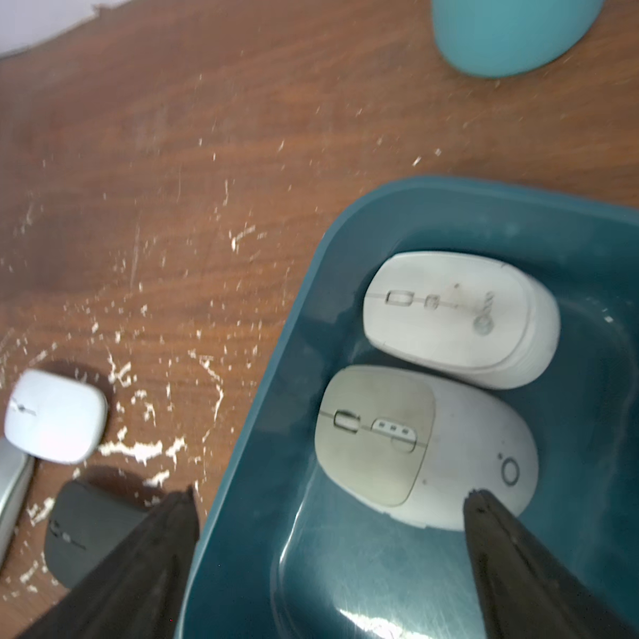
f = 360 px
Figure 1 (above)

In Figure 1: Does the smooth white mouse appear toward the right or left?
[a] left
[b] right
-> [a]
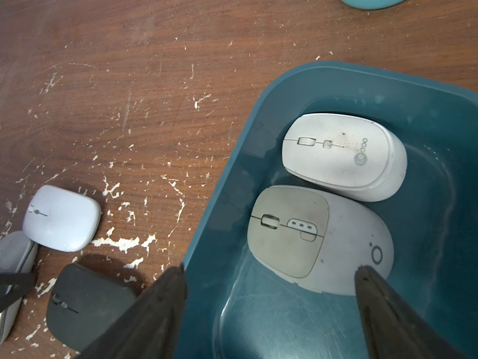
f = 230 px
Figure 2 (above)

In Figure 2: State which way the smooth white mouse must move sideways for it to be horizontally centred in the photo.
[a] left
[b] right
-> [a]
